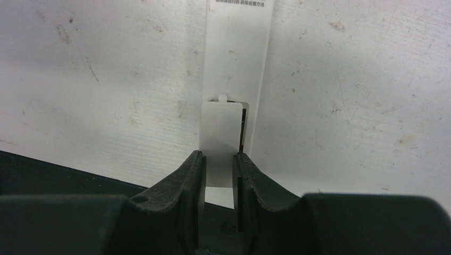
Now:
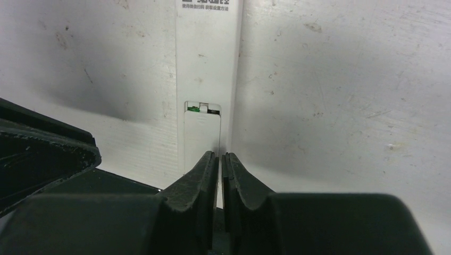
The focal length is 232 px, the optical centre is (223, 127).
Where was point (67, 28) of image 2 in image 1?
[71, 20]
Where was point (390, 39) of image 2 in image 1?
[406, 39]
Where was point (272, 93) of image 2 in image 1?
[293, 90]
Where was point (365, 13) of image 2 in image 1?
[385, 14]
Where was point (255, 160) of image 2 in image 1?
[272, 158]
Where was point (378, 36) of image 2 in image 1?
[396, 37]
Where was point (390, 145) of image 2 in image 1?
[399, 138]
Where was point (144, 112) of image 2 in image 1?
[157, 112]
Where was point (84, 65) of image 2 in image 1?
[90, 62]
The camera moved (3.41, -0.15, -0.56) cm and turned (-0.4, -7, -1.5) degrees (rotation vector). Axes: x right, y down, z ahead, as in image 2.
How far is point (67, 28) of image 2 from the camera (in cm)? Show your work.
Same point in image 1: (71, 20)
Lens distortion: small
Without the rotation = (71, 20) rotated by (0.4, 7, 1.5) degrees = (111, 22)
Parallax in x = 111 - 67 = 44 px
Pixels from centre = 111 - 223 = -112 px
Depth = (focal length * move right - pixels from centre * move ahead) / parallax = (232 * 3.41 - (-112) * (-0.56)) / 44 = (791.12 - 62.72) / 44 = 728.4 / 44 = 16.6 cm
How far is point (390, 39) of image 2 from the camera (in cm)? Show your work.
Same point in image 1: (406, 39)
Lens distortion: small
Without the rotation = (406, 39) rotated by (0.4, 7, 1.5) degrees = (460, 33)
Parallax in x = 460 - 390 = 70 px
Pixels from centre = 460 - 223 = 237 px
Depth = (focal length * move right - pixels from centre * move ahead) / parallax = (232 * 3.41 - 237 * (-0.56)) / 70 = (791.12 - (-132.72)) / 70 = 923.84 / 70 = 13.2 cm
